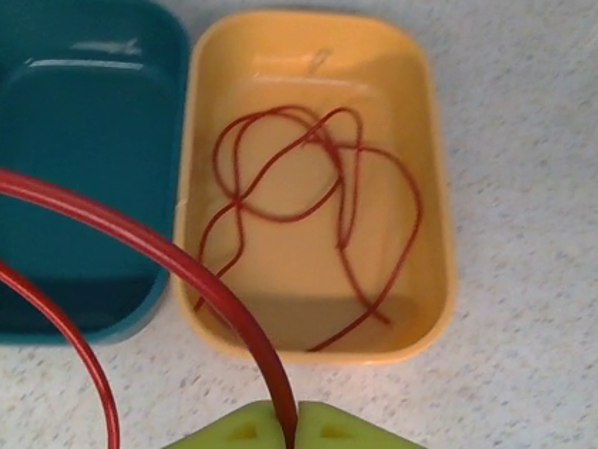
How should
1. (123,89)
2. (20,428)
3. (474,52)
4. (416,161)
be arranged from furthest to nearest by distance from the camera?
(474,52), (123,89), (416,161), (20,428)

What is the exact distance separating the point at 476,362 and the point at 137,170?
0.891 feet

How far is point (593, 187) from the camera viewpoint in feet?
1.442

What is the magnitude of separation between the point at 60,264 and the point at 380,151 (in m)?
0.241

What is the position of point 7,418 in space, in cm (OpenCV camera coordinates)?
(-17.8, 11.8, 33.2)

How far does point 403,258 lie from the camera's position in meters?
0.387

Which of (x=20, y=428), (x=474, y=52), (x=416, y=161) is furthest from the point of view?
(x=474, y=52)

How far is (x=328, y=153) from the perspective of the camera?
0.422 metres

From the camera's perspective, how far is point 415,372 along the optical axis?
369 millimetres

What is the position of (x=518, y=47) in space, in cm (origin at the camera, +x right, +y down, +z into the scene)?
(19.1, -15.4, 48.8)

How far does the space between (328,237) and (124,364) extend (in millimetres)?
160

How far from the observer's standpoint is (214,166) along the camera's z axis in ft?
1.335

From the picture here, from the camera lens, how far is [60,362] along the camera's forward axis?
348mm

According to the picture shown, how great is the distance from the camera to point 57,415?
1.102 ft

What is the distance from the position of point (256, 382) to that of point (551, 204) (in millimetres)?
260

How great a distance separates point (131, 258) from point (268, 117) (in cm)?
14.9

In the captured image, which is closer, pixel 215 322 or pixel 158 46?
pixel 215 322

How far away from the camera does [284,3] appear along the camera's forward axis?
0.482 metres

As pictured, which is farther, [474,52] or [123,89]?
[474,52]

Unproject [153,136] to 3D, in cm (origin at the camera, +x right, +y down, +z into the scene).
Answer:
(-10.9, -6.6, 41.2)

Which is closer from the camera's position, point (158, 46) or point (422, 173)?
point (422, 173)

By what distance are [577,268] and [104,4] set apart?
389 millimetres

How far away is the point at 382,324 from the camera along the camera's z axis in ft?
1.230
